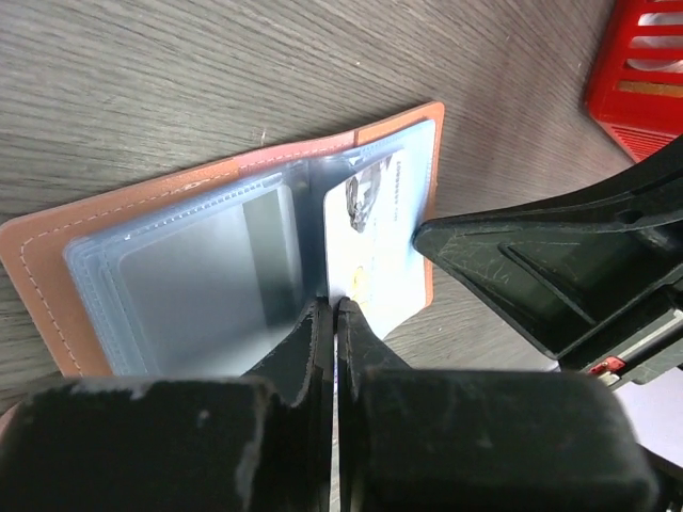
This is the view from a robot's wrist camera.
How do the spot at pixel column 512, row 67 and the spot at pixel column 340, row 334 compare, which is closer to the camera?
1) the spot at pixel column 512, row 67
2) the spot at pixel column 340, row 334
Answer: 2
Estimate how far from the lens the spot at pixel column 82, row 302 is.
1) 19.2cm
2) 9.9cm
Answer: 2
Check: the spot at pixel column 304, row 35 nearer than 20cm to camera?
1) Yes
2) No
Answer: 1
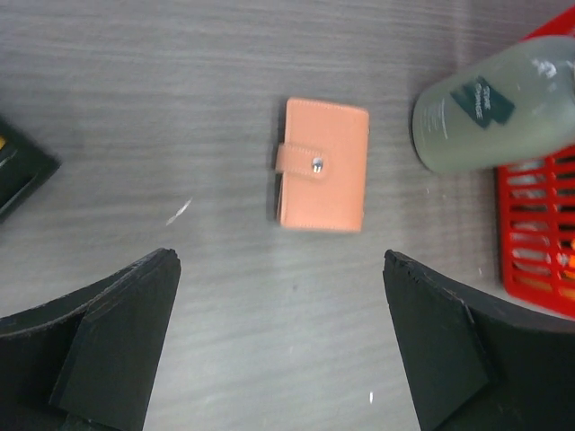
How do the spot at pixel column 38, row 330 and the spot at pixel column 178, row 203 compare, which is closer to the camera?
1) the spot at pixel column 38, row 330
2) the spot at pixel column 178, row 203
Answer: 1
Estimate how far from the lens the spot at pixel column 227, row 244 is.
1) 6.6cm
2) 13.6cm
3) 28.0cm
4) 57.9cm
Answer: 3
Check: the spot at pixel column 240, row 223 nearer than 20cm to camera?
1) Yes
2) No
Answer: 2
